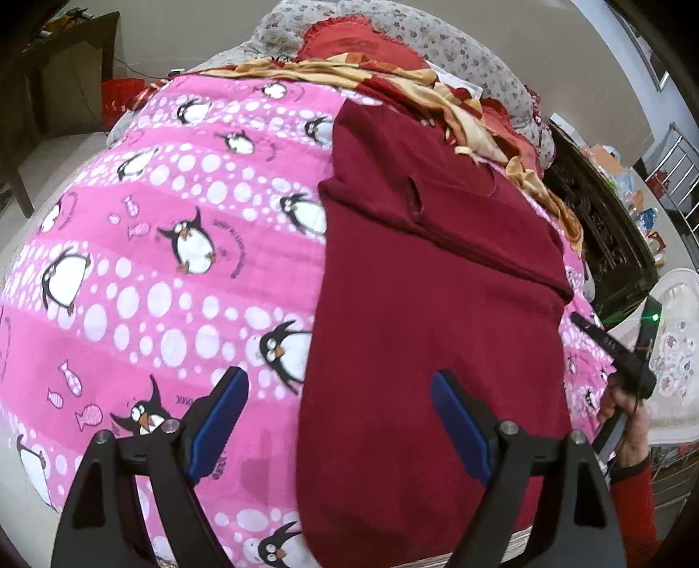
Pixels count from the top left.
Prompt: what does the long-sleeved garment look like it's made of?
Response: it looks like it's made of soft knitted fabric.

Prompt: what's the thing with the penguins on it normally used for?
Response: covering a bed

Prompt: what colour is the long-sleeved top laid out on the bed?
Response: dark red, like maroon

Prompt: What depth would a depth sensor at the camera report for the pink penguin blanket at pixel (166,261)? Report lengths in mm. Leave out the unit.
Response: 166

